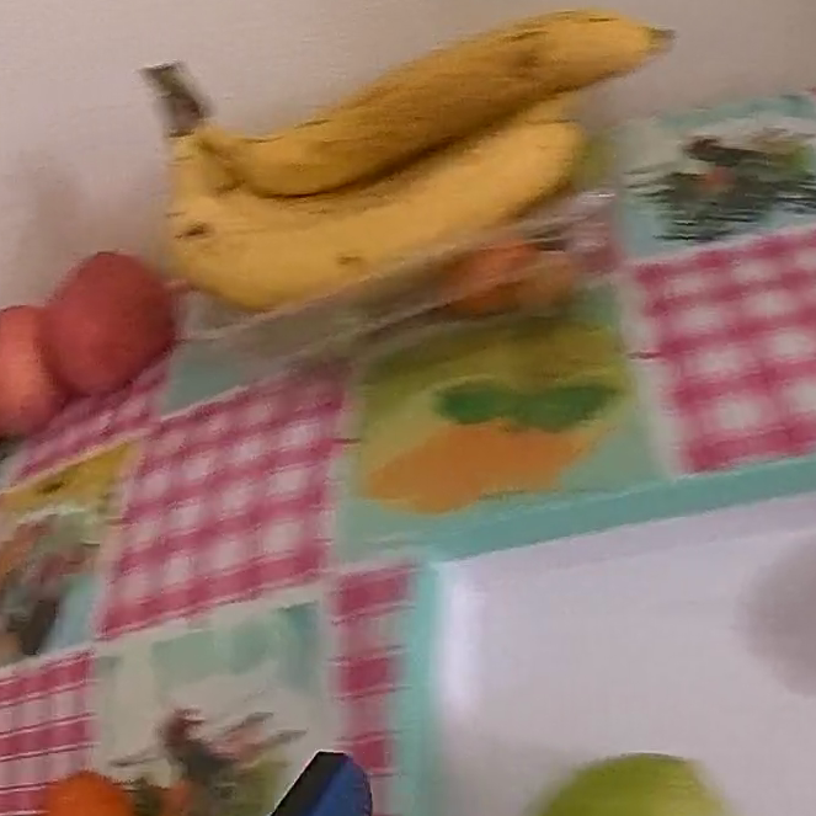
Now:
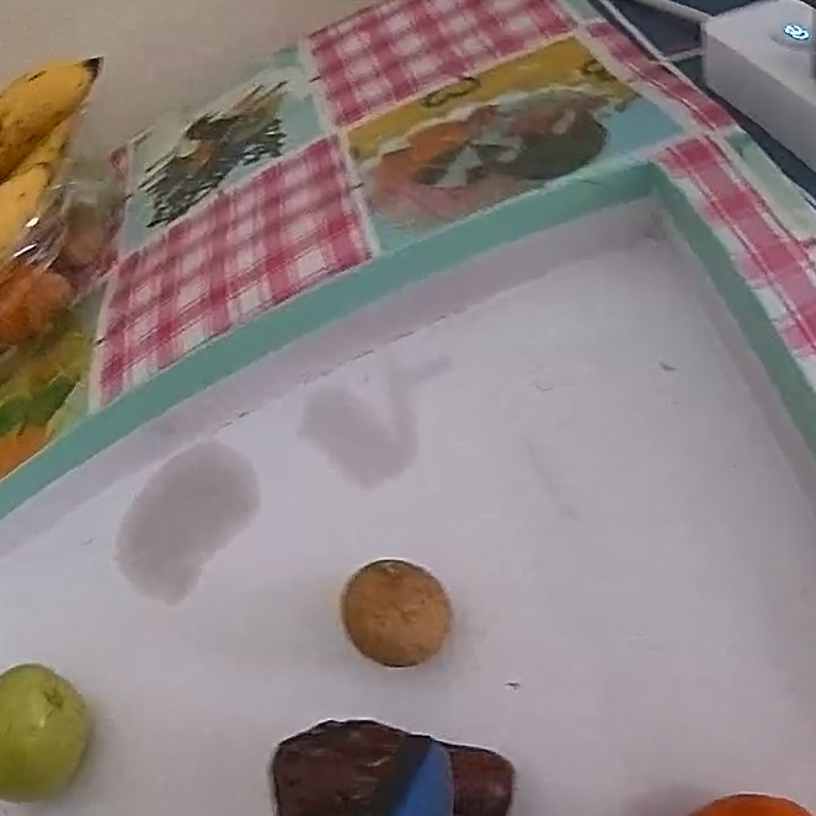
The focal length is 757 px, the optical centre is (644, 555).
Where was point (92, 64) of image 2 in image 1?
[659, 35]
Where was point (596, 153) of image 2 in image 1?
out of view
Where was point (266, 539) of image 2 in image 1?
out of view
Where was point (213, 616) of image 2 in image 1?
out of view
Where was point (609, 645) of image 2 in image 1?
out of view
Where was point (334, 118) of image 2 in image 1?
out of view
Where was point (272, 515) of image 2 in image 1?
out of view
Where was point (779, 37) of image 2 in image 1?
out of view
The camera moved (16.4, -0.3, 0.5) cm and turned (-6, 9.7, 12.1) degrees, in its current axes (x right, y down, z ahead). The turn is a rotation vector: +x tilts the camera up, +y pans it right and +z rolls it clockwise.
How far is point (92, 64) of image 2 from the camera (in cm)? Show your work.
In image 1: (659, 35)
Lens distortion: too large to triangulate
Depth ~ 21.0 cm
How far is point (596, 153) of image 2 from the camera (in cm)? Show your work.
In image 1: out of view, so can't triangulate
Depth ~ 23.4 cm
